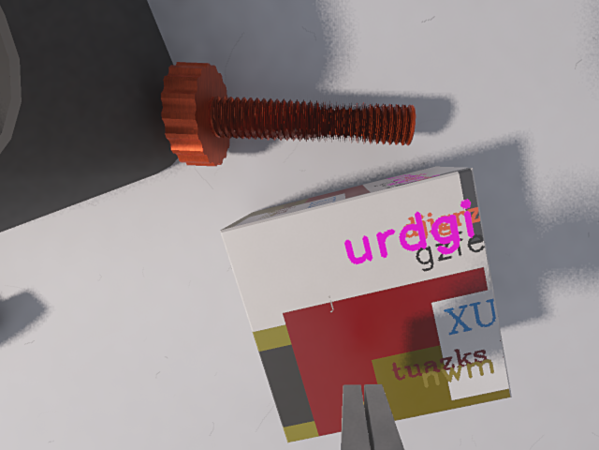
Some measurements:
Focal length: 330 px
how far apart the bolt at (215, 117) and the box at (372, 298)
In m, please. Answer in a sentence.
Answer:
The 3D distance between the bolt at (215, 117) and the box at (372, 298) comes to 0.089 m.
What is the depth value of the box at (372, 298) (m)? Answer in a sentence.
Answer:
The depth of the box at (372, 298) is 0.114 m.
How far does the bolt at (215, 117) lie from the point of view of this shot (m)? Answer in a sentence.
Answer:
The photo places the bolt at (215, 117) at a depth of 0.128 m.
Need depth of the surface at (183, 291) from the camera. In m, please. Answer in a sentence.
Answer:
The scene depth at the surface at (183, 291) is 0.171 m.
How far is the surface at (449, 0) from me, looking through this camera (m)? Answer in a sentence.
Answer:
The depth of the surface at (449, 0) is 0.132 m.
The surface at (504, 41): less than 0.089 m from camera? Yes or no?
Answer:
No.
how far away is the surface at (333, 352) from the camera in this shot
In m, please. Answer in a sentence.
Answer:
Measured from the camera, the surface at (333, 352) is 0.120 m away.
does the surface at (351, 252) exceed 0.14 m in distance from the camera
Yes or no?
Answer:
No.
